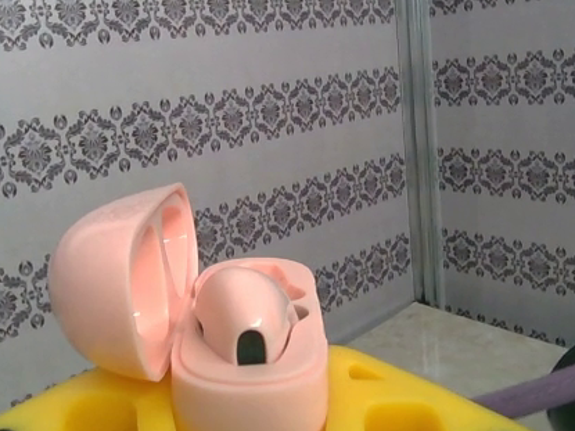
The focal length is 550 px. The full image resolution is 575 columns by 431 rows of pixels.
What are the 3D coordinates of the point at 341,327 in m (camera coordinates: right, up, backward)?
(0.079, -0.165, -0.829)

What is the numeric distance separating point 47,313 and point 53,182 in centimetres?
13.2

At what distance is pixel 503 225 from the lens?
0.823 m

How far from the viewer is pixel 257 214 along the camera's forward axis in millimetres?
700

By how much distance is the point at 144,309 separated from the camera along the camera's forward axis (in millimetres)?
72

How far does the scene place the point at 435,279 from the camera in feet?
3.042

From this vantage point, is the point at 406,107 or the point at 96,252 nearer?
the point at 96,252

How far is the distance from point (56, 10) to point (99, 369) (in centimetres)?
51.8

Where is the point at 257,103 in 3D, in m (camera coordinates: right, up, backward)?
(-0.039, 0.141, -0.677)

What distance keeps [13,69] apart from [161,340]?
0.499m

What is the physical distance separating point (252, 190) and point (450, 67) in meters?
0.365

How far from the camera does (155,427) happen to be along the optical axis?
0.064 metres

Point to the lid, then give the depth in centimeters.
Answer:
(114, 283), 6.3 centimeters

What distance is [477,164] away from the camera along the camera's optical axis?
82.8 centimetres

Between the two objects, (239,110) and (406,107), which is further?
(406,107)

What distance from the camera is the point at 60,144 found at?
0.522 m

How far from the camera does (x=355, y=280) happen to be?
33.08 inches

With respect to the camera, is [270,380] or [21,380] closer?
[270,380]
